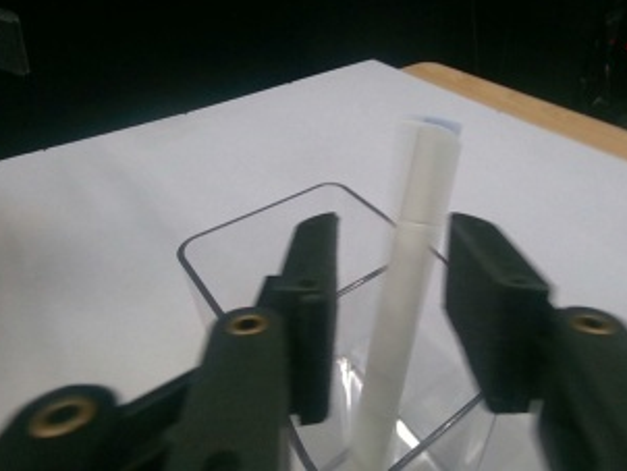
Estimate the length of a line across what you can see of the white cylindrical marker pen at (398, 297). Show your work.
Real size ~ 1.1 cm
Edges: (380, 294), (423, 303)
Size in pixels = sqrt((423 - 380)**2 + (303 - 294)**2) = 44 px
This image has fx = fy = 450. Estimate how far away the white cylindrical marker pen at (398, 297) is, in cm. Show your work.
Distance from the camera = focal length * real size / size in pixels = 450 * 1.1 / 44 = 11.3 cm
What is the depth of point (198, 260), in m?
0.14
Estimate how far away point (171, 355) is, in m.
0.23
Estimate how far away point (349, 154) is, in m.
0.39
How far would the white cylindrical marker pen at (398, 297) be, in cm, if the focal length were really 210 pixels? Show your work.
Distance from the camera = focal length * real size / size in pixels = 210 * 1.1 / 44 = 5.3 cm
